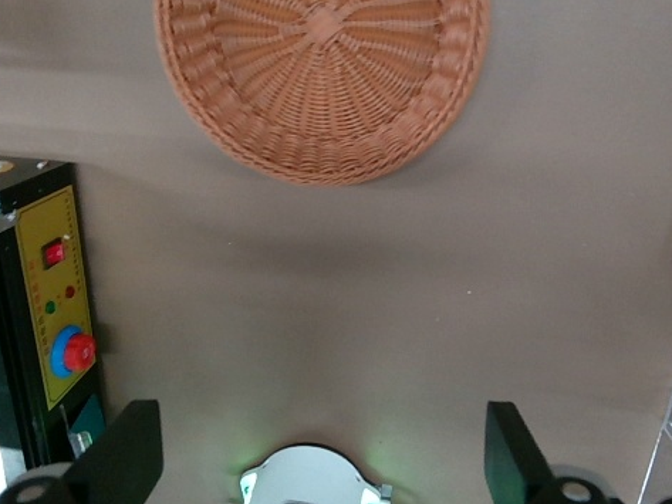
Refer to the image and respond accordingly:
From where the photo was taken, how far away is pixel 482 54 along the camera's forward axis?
0.469 meters

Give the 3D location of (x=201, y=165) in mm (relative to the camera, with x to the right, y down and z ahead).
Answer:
(-145, -94, 602)

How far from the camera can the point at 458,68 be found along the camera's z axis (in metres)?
0.484

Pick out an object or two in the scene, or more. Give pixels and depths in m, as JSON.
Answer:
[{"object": "basket", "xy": [324, 27], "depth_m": 0.521}, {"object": "yellow-panelled box", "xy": [46, 297], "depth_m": 0.591}]

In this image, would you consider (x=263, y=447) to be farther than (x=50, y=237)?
Yes

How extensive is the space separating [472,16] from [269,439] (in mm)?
568

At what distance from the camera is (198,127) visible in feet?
1.921

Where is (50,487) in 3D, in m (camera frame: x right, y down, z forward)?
(-0.055, 0.046, 0.111)

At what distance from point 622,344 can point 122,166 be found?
0.596 m

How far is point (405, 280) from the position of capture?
2.037 feet

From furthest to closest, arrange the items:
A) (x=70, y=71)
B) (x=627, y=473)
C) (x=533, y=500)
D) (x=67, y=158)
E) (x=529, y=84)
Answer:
(x=627, y=473)
(x=67, y=158)
(x=70, y=71)
(x=529, y=84)
(x=533, y=500)

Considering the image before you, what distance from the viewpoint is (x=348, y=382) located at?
0.687m

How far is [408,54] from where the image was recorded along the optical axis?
517 millimetres

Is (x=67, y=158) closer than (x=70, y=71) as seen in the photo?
No

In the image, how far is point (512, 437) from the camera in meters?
0.124

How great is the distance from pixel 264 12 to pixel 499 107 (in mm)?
245

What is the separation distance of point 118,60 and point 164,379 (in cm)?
39.3

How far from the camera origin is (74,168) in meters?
0.626
